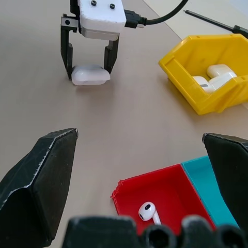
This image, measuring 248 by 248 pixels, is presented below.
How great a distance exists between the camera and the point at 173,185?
234 millimetres

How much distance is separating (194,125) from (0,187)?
0.978ft

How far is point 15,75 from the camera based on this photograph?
0.985 feet

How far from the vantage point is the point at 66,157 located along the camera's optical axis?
83 mm

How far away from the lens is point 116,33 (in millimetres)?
239

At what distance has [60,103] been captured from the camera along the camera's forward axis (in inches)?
11.23

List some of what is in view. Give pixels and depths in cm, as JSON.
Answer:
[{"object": "case", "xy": [91, 76], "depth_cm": 30.4}]

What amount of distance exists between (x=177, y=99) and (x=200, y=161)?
0.134 m

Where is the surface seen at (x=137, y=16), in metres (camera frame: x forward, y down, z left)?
(0.262, -0.139, -0.018)

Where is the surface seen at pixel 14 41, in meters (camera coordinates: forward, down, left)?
(0.349, -0.140, 0.188)

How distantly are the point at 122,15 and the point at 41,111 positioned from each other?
0.156 meters

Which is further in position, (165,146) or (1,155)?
(165,146)

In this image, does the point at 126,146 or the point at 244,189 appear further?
the point at 126,146

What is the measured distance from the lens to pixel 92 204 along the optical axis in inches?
8.12

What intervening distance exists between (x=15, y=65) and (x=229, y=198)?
335mm

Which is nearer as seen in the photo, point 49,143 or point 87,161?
point 49,143

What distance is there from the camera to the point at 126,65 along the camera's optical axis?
0.376m

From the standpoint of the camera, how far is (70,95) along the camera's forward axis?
300 mm
